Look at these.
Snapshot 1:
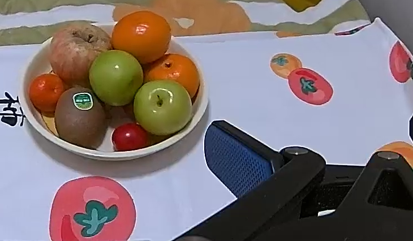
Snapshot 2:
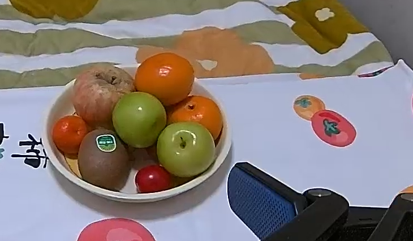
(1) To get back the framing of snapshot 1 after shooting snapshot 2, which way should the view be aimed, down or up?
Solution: down
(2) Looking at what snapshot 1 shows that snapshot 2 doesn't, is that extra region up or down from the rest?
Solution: down
